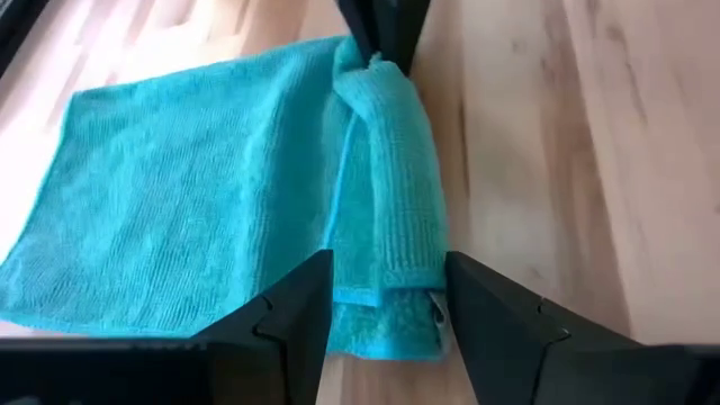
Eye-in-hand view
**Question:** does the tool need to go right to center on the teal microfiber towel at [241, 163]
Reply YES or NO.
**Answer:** NO

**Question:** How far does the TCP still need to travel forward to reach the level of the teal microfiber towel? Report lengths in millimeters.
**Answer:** 66 mm

